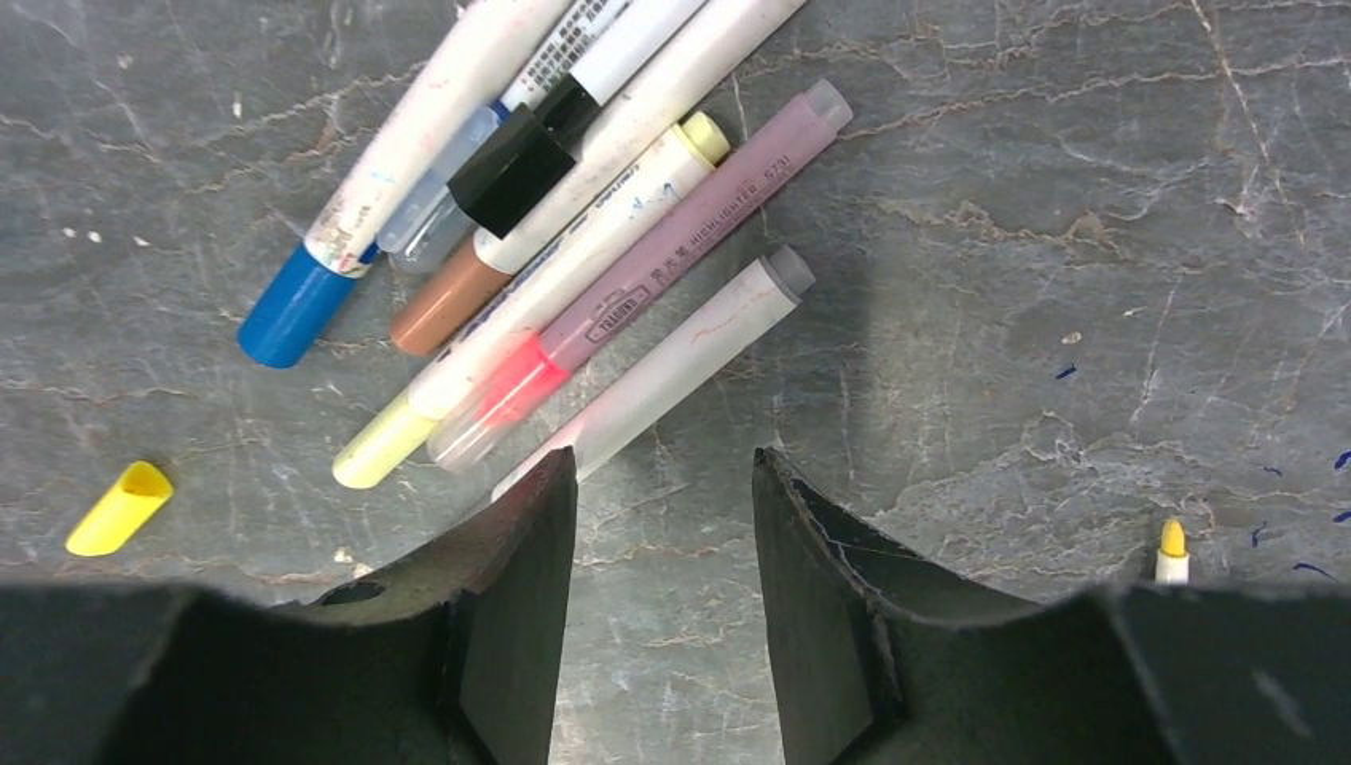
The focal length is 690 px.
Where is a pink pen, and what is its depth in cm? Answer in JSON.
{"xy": [795, 136], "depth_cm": 13.1}
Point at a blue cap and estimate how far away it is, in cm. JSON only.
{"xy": [306, 294], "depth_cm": 15.6}
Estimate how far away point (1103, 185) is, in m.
0.14
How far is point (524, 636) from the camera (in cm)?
8.5
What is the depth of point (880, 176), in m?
0.14
